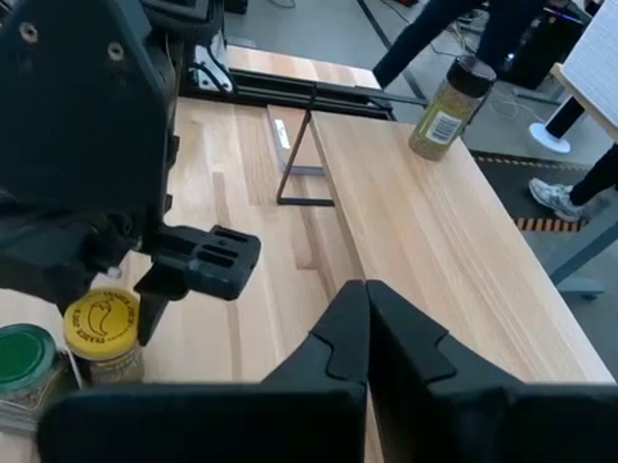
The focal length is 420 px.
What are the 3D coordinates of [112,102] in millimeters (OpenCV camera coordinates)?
(-68, -45, 147)

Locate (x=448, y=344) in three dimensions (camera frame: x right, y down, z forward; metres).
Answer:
(0.023, 0.019, 0.069)

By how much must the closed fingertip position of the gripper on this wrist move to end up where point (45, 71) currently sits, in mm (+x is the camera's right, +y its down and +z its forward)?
(-101, -70, 30)

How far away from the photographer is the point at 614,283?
2008mm

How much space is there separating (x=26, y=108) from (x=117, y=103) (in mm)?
29

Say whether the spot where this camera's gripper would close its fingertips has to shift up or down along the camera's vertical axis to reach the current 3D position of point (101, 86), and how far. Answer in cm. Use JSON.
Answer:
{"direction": "up", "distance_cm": 6.7}

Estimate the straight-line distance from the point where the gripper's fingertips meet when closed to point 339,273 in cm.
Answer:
41.4

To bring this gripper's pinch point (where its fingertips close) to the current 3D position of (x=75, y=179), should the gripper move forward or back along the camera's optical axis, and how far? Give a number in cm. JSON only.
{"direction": "forward", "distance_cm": 5.1}

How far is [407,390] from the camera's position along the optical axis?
0.067 m

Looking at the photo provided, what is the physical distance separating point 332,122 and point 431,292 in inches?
8.73

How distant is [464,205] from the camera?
0.429 m

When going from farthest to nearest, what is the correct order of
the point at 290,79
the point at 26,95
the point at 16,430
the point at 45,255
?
the point at 290,79 > the point at 16,430 > the point at 45,255 > the point at 26,95

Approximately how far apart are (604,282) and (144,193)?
2.389 meters

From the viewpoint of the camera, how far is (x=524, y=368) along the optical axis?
316mm

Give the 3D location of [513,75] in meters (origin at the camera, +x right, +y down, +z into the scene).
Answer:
(1.635, -1.253, 3.259)

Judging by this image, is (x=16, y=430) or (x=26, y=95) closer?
(x=26, y=95)

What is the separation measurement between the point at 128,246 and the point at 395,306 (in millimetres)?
187

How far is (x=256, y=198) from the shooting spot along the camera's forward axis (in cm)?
56.4

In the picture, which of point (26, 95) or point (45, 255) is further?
point (45, 255)

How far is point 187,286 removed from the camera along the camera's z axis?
0.252m

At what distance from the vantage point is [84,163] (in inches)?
6.19

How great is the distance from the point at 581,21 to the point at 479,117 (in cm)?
111.5

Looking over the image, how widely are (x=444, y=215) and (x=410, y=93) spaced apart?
8.004 feet

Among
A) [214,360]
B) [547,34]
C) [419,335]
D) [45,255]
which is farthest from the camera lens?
[547,34]

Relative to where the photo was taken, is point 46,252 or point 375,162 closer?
point 46,252

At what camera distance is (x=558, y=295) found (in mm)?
380

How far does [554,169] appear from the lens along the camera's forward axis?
102.04 inches
